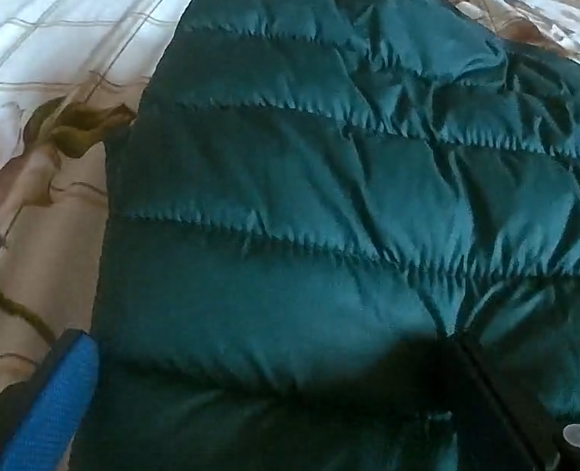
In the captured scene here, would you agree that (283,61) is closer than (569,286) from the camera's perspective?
No

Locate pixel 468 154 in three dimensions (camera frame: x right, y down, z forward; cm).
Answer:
(5.2, -2.3, 12.8)

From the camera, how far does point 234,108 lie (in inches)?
5.45

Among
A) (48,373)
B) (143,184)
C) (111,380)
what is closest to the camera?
(48,373)

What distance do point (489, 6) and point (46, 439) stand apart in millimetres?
485

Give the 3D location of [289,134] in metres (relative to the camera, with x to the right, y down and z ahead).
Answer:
(0.000, -0.028, 0.131)

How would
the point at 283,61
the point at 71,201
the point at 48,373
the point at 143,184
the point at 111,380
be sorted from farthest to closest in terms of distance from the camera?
the point at 71,201 → the point at 283,61 → the point at 143,184 → the point at 111,380 → the point at 48,373

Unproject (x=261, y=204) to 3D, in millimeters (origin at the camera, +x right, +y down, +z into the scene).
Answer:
(-7, -8, 121)

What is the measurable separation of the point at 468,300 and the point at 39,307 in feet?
0.557

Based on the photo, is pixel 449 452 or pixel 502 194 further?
pixel 502 194

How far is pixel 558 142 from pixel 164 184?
0.122 meters

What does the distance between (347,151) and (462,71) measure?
0.210 feet

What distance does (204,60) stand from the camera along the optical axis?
0.154 metres

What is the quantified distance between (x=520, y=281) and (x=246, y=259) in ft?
0.234

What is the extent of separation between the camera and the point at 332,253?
0.381 ft

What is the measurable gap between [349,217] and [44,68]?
29.2cm

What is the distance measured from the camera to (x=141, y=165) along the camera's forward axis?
134 mm

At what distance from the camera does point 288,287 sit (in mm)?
111

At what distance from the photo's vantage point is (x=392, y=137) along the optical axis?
0.431ft

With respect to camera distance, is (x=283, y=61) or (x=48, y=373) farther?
(x=283, y=61)

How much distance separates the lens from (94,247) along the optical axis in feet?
0.680

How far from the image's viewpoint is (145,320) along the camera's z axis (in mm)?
110

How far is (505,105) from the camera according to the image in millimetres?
140
